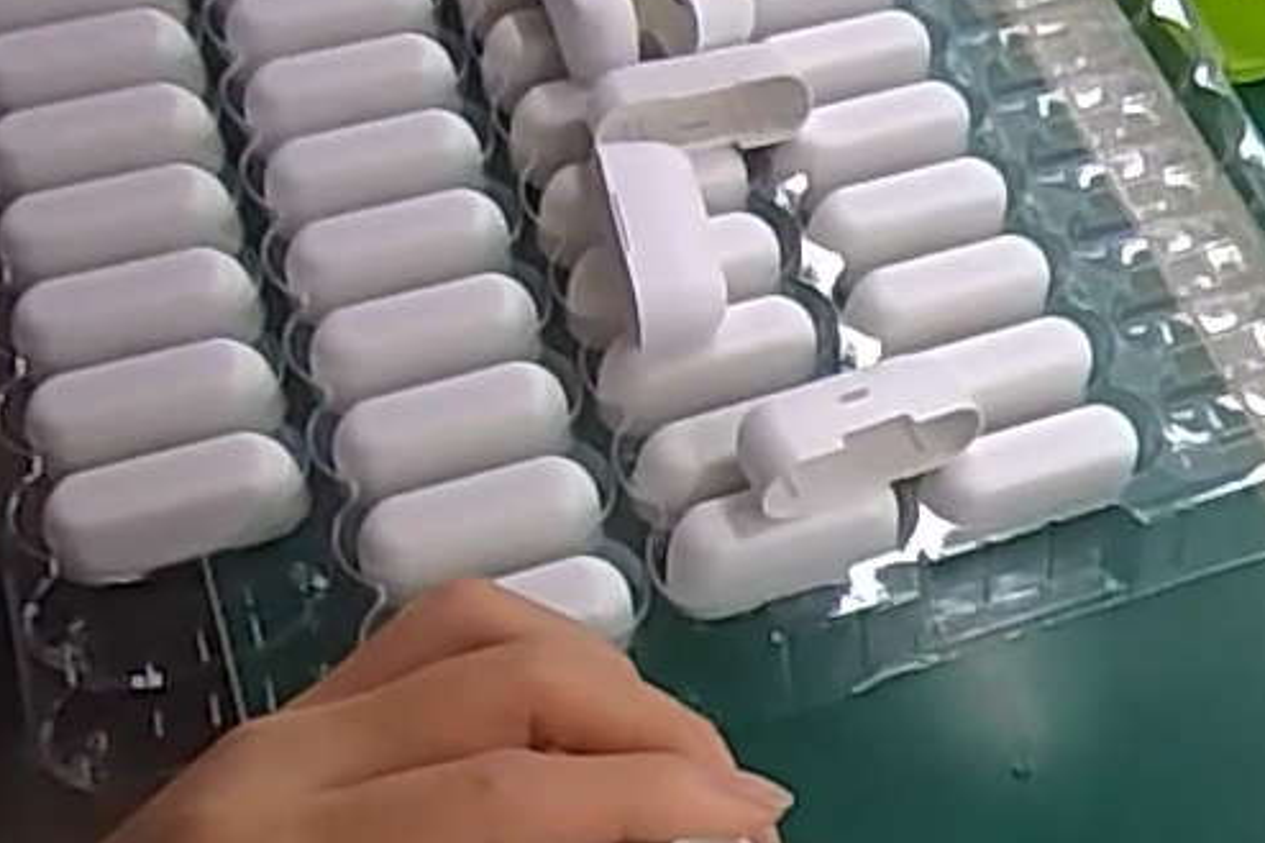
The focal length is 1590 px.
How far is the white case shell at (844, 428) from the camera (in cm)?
42.1
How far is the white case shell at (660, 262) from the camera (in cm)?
44.5
